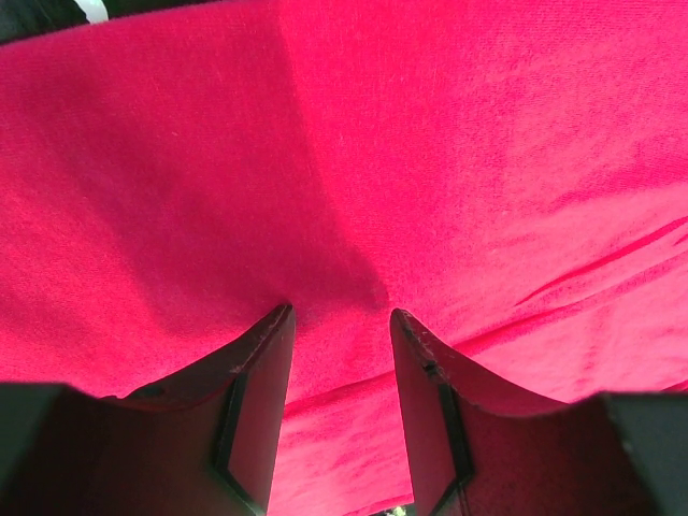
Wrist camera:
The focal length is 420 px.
The spot at pixel (x=256, y=455) and the spot at pixel (x=314, y=344): which of them is farther from the lens? Reply in plain English.
Between the spot at pixel (x=256, y=455) and the spot at pixel (x=314, y=344), the one lying at greater depth is the spot at pixel (x=314, y=344).
From the camera's point of view, is the spot at pixel (x=283, y=280) or the spot at pixel (x=132, y=57) farther away? Reply in plain English.
Between the spot at pixel (x=132, y=57) and the spot at pixel (x=283, y=280), the object deeper in the scene is the spot at pixel (x=283, y=280).
what depth is the spot at pixel (x=515, y=211) at
I need it in centimetres. Round it. Reply in plain English.
The range from the camera to the spot at pixel (x=515, y=211) is 15 cm.
From the camera, how far is the spot at pixel (x=237, y=319) in centimetres? Round it. Reply in plain English.
The camera sees the spot at pixel (x=237, y=319) at a depth of 14 cm.
